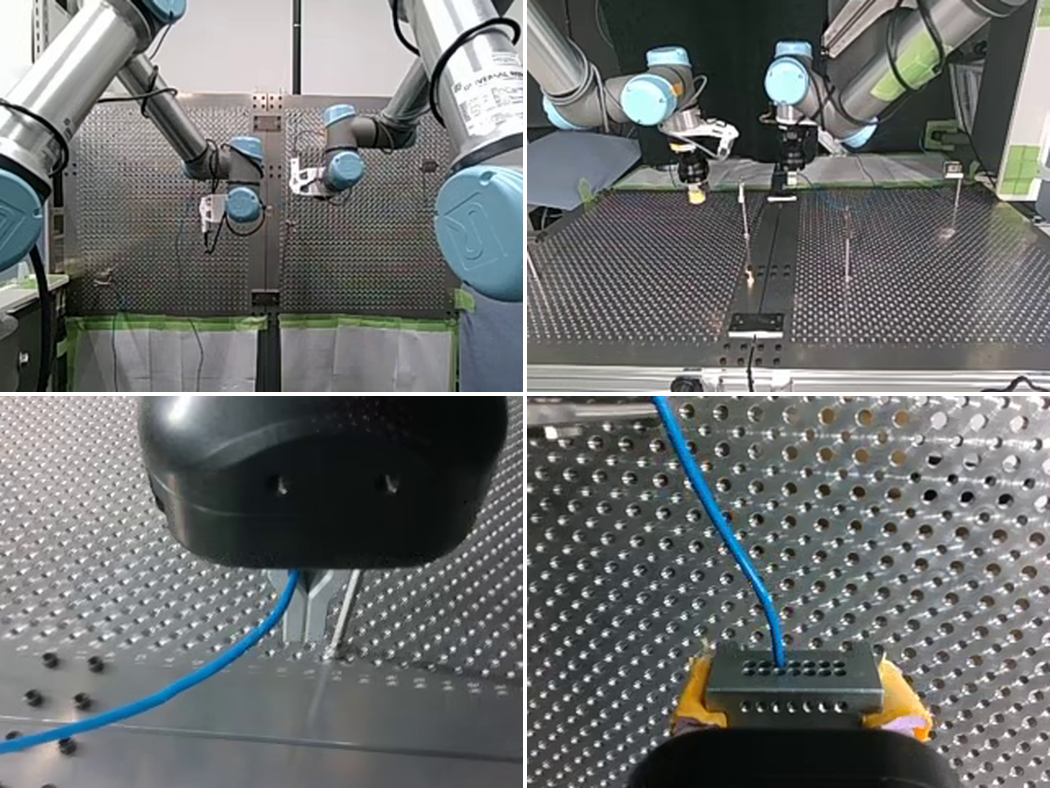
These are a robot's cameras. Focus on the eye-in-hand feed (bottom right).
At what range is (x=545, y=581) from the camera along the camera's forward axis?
34.5cm

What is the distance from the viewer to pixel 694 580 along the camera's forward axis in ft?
1.067

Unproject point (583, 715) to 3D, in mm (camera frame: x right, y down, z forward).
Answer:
(-160, 97, 384)

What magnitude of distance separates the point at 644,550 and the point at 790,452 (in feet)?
0.380

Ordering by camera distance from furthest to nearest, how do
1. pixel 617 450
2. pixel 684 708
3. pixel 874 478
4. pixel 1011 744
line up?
pixel 1011 744, pixel 617 450, pixel 874 478, pixel 684 708

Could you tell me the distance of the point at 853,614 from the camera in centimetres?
31.3

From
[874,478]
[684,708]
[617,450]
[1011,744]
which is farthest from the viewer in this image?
[1011,744]

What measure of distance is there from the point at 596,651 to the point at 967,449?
0.280 m

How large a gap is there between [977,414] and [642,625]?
247mm

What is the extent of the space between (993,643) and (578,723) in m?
0.312

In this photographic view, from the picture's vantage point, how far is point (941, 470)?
274 mm

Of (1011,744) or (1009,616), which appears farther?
(1011,744)

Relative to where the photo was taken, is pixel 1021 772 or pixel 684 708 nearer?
pixel 684 708

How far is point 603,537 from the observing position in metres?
0.325

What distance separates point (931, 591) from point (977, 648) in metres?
0.048

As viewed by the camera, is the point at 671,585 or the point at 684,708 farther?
the point at 671,585

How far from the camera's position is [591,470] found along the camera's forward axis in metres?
0.310

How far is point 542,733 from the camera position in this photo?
1.306ft

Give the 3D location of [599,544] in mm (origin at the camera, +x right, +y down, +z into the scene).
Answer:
(-125, -32, 327)

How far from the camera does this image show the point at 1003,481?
270mm

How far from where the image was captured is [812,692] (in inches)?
4.41

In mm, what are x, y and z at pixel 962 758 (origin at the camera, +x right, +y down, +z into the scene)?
(119, 114, 336)

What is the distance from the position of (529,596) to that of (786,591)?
187 millimetres
